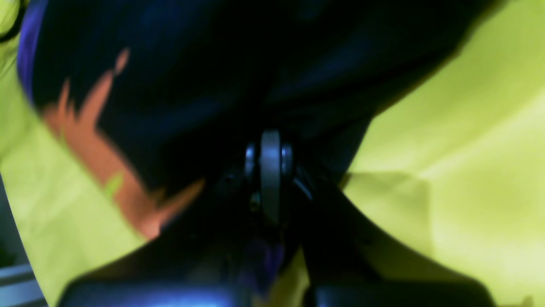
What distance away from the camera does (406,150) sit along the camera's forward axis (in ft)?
0.358

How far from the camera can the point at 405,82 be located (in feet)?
0.335

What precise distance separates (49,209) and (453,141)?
27.3 centimetres

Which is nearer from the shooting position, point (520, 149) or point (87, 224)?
point (520, 149)

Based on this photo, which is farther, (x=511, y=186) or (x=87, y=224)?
(x=87, y=224)

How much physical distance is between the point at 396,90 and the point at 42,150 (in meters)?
0.255

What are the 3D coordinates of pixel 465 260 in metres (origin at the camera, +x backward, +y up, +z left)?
(-0.101, -0.047, -0.084)

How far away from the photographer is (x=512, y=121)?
0.097m

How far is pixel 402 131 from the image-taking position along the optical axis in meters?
0.109

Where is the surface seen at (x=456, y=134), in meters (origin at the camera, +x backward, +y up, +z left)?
(-0.103, 0.009, -0.082)

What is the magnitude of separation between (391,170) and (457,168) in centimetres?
2.7

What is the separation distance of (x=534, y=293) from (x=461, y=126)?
74 mm

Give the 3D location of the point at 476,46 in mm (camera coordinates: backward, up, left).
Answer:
(-101, 47, -89)

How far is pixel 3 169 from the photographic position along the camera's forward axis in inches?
7.76

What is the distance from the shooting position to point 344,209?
7.1 cm

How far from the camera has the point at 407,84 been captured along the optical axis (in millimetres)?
102

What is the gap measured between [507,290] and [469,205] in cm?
3.8

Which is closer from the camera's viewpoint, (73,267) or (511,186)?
(511,186)

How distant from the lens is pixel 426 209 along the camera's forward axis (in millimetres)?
106

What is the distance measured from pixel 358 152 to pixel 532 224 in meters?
0.075

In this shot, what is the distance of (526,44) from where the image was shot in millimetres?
96
